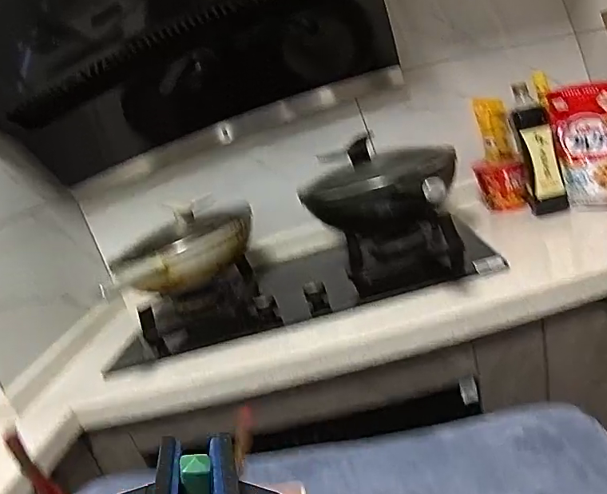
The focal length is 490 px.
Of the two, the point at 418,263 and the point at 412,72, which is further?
the point at 412,72

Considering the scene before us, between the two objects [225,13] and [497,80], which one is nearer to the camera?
[225,13]

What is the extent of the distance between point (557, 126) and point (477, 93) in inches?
11.51

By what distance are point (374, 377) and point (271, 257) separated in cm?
59.2

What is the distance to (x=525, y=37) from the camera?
3.697ft

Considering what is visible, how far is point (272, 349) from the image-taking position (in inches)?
29.82

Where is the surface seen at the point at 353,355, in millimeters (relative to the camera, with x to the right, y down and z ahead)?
(75, 155, 710)

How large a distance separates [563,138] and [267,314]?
2.353 feet

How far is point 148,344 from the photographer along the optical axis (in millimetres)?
941

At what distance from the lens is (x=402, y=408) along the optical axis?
29.31 inches

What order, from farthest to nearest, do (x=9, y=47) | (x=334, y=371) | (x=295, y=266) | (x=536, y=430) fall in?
(x=295, y=266), (x=9, y=47), (x=334, y=371), (x=536, y=430)

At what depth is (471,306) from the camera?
0.690 m

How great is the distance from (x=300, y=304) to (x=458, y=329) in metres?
0.320

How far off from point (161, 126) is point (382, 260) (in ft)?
1.948

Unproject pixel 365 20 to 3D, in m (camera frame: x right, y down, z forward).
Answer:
(0.153, -0.493, 0.998)

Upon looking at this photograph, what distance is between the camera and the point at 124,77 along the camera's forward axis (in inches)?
39.82

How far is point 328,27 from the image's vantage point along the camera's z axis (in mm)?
1009

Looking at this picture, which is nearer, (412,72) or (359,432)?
(359,432)

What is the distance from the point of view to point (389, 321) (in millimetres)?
729

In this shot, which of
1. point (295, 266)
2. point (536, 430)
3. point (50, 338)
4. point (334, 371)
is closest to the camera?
point (536, 430)

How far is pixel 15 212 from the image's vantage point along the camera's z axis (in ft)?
3.258

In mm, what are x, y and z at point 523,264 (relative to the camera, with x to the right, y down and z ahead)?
(369, 15, 769)

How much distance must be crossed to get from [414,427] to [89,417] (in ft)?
1.817
